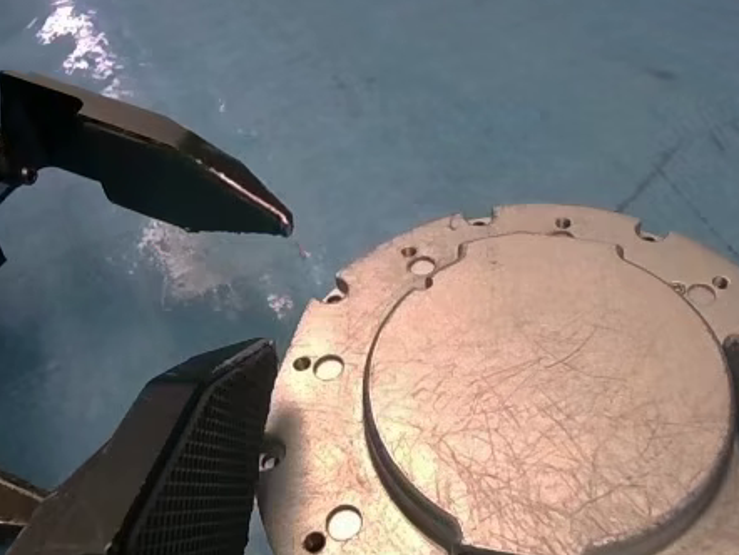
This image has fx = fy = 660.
How far away does the point at (540,467) sit from the point where this was shot?
A: 18.0 centimeters B: 37.8 centimeters C: 4.1 centimeters D: 8.6 centimeters
D
Does the point at (637,442) lie beyond 20 centimeters of the camera?
A: Yes B: No
B
The point at (323,468) — depth?
A: 44.1 centimeters B: 9.6 centimeters C: 20.6 centimeters D: 4.5 centimeters
B
Does the gap between the lens and the point at (188,144) exceed 7 centimeters?
A: Yes B: No
A
